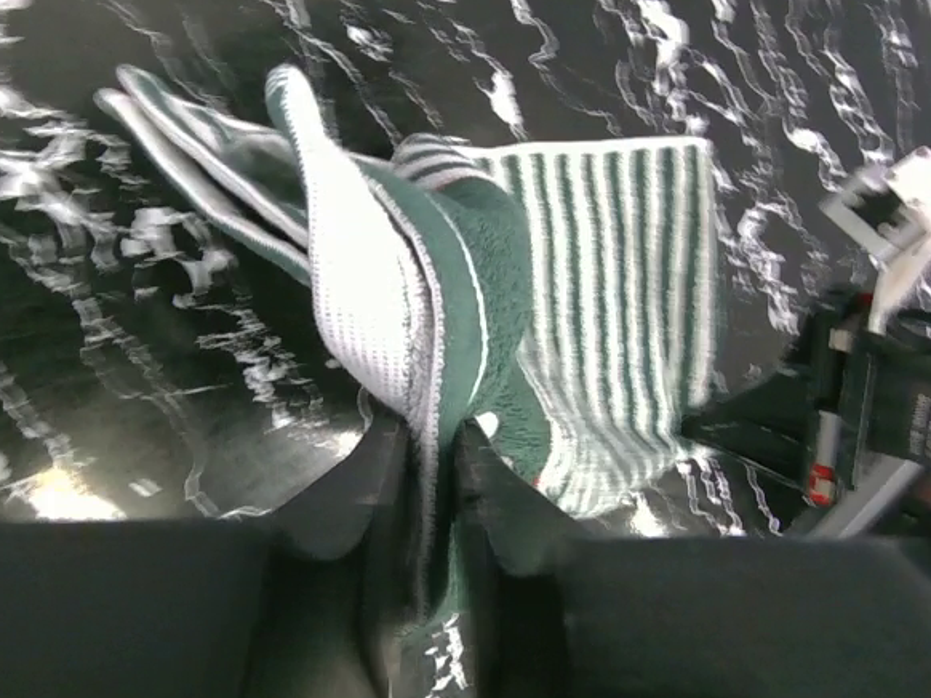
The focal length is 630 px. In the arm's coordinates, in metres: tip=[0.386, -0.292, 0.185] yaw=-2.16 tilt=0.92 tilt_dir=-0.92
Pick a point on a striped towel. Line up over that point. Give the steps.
Striped towel: at (583, 253)
Spot straight below the gripper: (300, 378)
Gap right in the image ≈ 0.157 m
Gap up in the image ≈ 0.069 m
Image right, in the arm's axes = (cos(yaw), sin(yaw)) = (cos(-2.16), sin(-2.16)) = (-0.556, -0.831)
Image up, in the arm's axes = (-sin(yaw), cos(yaw)) = (0.831, -0.556)
Move = gap right × image right + gap up × image up = 0.157 × (-0.556, -0.831) + 0.069 × (0.831, -0.556) = (-0.030, -0.169) m
New position = tip + move = (0.386, -0.292) + (-0.030, -0.169) = (0.356, -0.461) m
Distance to move = √((-0.030)² + (-0.169)²) = 0.172 m
Lined up already (within 0.02 m)? 0.172 ≥ 0.02, so no
